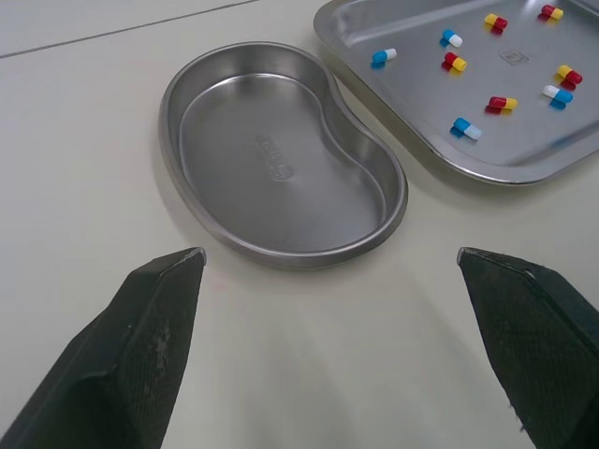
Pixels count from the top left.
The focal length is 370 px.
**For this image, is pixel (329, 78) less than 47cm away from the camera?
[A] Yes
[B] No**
[A] Yes

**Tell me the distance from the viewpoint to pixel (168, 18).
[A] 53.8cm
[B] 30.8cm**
[B] 30.8cm

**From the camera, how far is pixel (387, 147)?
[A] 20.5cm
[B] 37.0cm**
[A] 20.5cm

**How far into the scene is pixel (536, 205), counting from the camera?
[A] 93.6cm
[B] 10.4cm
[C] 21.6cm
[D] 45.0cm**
[C] 21.6cm

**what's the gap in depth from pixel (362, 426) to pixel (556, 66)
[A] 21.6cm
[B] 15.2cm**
[B] 15.2cm

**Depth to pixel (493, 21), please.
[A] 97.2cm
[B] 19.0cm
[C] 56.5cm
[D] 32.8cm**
[D] 32.8cm

